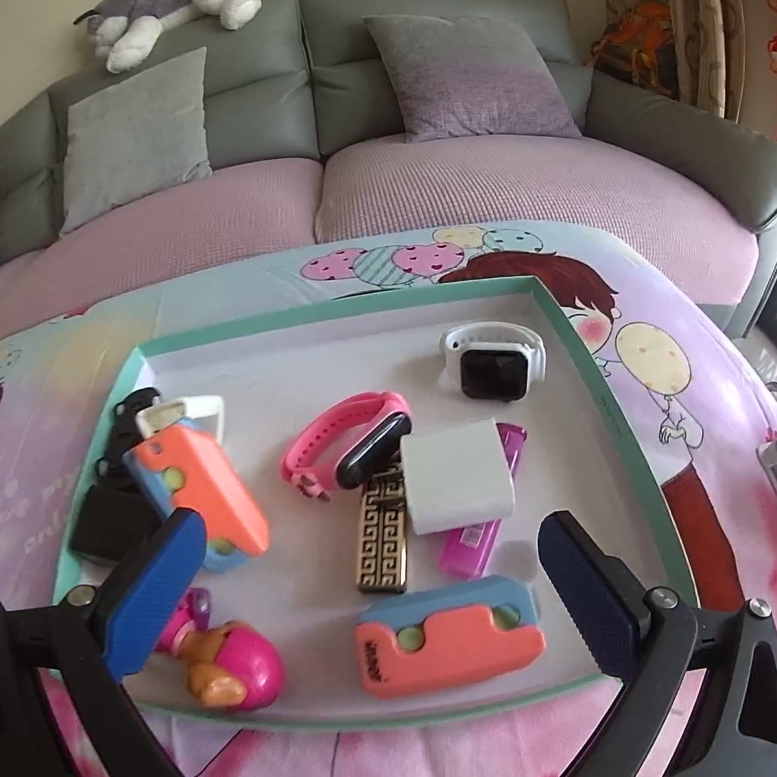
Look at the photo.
width of the white smartwatch near (496, 360) in scene - 5.6 cm
width of the white box near (456, 471) in scene - 4.2 cm
farther object (the gold-and-black patterned case | the white smartwatch near (496, 360)) - the white smartwatch
